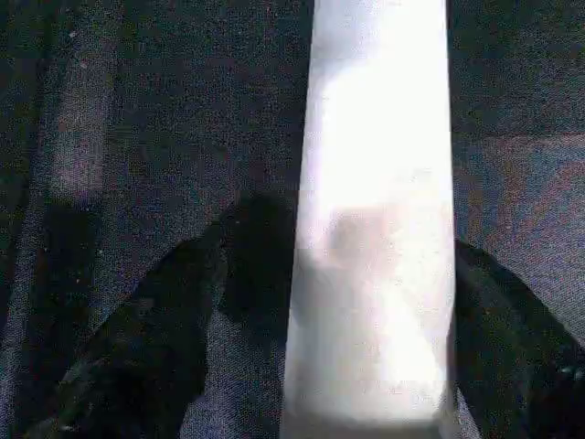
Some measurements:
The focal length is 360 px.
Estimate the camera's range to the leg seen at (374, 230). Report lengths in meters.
0.078 meters
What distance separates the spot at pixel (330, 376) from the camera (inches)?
2.8 inches
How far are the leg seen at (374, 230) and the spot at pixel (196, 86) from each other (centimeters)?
9.5 centimeters
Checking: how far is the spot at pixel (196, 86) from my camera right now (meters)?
0.135 meters
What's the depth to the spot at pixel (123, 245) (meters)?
0.130 meters
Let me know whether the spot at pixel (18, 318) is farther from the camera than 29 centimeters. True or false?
false
